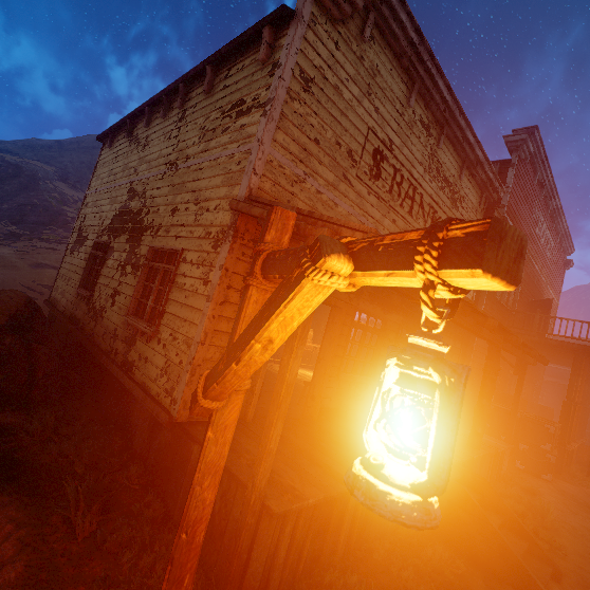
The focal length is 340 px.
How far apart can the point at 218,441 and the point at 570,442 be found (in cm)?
1759

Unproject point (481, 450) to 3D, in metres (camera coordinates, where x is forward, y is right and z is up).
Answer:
(8.23, 4.36, -3.64)

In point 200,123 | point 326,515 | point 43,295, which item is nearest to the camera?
point 326,515

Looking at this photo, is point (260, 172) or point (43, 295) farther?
point (43, 295)

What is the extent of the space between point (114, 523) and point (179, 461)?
0.86 m

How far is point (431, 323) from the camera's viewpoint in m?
5.52

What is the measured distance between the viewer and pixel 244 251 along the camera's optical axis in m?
4.90

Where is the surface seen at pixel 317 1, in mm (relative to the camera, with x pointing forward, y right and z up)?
(5155, 349, 4595)

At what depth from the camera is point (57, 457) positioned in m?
4.67

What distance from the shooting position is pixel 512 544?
18.2ft

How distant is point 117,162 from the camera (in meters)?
9.98

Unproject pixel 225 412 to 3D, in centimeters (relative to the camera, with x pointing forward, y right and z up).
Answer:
(206, -42, -71)

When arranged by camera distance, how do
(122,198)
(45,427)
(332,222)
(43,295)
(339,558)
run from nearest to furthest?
(332,222)
(339,558)
(45,427)
(122,198)
(43,295)

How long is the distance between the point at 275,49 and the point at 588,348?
589 inches

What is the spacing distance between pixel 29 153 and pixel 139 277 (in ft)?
162

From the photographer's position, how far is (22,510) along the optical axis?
3577 mm

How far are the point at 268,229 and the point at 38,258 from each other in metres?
22.9

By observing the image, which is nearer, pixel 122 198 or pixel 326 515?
pixel 326 515

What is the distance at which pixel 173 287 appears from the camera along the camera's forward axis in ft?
18.1

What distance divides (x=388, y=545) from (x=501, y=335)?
185 inches

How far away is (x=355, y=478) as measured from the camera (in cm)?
85

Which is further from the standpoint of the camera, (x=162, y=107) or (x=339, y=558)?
(x=162, y=107)

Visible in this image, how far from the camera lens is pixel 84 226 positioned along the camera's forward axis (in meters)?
10.8
